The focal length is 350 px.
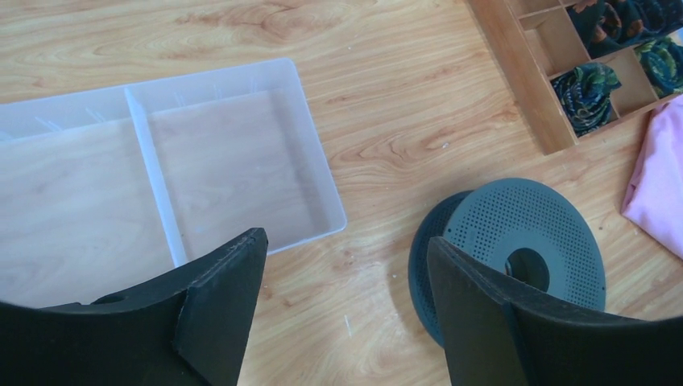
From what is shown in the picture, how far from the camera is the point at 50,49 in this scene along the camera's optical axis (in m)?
0.326

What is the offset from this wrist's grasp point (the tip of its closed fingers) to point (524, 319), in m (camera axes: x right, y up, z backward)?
(0.035, -0.005, 0.082)

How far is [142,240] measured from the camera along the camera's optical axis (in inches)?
12.48

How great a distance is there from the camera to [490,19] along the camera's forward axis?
0.456 metres

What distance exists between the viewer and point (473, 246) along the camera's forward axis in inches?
13.03

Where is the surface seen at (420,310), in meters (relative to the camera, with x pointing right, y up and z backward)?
(0.077, -0.121, -0.366)

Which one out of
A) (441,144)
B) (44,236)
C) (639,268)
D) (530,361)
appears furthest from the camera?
(639,268)

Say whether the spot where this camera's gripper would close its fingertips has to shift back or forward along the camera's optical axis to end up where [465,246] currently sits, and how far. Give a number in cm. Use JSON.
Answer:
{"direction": "forward", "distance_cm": 18.0}

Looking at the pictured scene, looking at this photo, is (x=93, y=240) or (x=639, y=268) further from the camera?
(x=639, y=268)

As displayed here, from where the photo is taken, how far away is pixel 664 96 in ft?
1.550

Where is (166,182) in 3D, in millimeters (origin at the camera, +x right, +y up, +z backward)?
(-174, 14, -332)

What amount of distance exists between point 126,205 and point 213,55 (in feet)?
0.579

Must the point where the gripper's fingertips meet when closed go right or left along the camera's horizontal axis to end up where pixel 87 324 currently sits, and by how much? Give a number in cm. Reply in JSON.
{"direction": "left", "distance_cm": 3.6}

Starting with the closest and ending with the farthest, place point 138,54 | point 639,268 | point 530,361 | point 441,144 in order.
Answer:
point 530,361, point 138,54, point 441,144, point 639,268

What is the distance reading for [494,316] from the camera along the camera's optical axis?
0.261 feet

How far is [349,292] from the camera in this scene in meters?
0.359

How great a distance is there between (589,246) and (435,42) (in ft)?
0.995

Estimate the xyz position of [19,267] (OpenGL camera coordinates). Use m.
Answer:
(-0.275, -0.059, -0.288)

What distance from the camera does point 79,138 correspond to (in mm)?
317

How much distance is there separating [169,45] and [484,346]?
398mm

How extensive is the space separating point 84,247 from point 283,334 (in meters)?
0.194

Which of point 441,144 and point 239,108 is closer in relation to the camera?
point 239,108

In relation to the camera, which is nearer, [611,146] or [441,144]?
[441,144]

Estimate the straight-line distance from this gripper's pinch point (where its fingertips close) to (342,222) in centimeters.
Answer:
16.6

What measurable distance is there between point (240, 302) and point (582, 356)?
3.82 inches

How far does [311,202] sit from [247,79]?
0.137 meters

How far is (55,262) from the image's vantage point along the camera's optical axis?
0.969 feet
